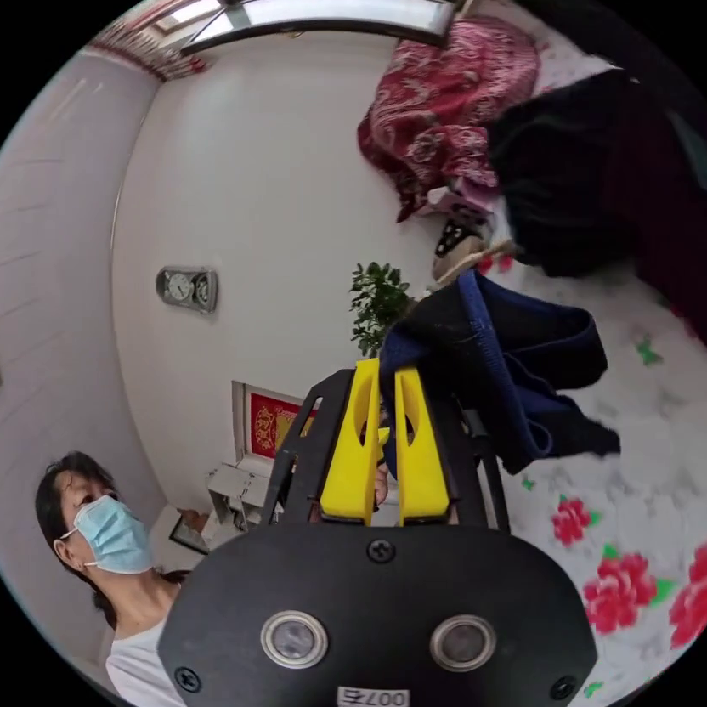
I'd like to know which is nearer the camera: pixel [566, 223] or pixel [465, 235].
[A] pixel [566, 223] [B] pixel [465, 235]
A
Pick the farther one: pixel [455, 227] or pixel [324, 548].
[A] pixel [455, 227] [B] pixel [324, 548]
A
Say which is more distant from the camera: pixel [443, 258] or pixel [350, 555].
[A] pixel [443, 258] [B] pixel [350, 555]
A
What depth would a depth sensor at the camera report for pixel [572, 276]?
[A] 7.1 inches [B] 14.0 inches
B
